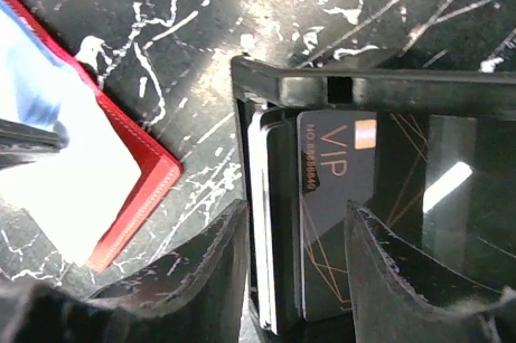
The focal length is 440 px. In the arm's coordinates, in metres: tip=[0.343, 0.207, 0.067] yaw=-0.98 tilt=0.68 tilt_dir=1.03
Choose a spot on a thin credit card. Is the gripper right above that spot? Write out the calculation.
Thin credit card: pixel (337, 140)
Going straight down, the gripper lands at: (306, 203)
Offset right in the image ≈ 0.008 m
Offset up in the image ≈ 0.021 m
Image right, in the arm's axes = (cos(yaw), sin(yaw)) = (cos(-0.98), sin(-0.98)) = (0.557, -0.830)
Image up, in the arm's axes = (-sin(yaw), cos(yaw)) = (0.830, 0.557)
Move = offset right · image right + offset up · image up = 0.008 · (0.557, -0.830) + 0.021 · (0.830, 0.557) = (0.022, 0.005) m
Goal = tip + move = (0.343, 0.207) + (0.022, 0.005) = (0.365, 0.212) m
Length of the move = √(0.022² + 0.005²) = 0.023 m
Lined up (within 0.02 m)? 0.023 ≥ 0.02, so no
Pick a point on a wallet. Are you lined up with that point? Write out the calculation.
Wallet: pixel (160, 170)
Going straight down, the gripper lands at: (306, 203)
Offset right in the image ≈ -0.097 m
Offset up in the image ≈ -0.010 m (measured in the arm's xy plane; from this camera angle, the point appears above the landing spot)
Image right, in the arm's axes = (cos(yaw), sin(yaw)) = (cos(-0.98), sin(-0.98)) = (0.557, -0.830)
Image up, in the arm's axes = (-sin(yaw), cos(yaw)) = (0.830, 0.557)
Move = offset right · image right + offset up · image up = -0.097 · (0.557, -0.830) + (-0.010) · (0.830, 0.557) = (-0.062, 0.075) m
Goal = tip + move = (0.343, 0.207) + (-0.062, 0.075) = (0.281, 0.282) m
Length of the move = √((-0.062)² + 0.075²) = 0.097 m
Lined up (within 0.02 m)? 0.097 ≥ 0.02, so no
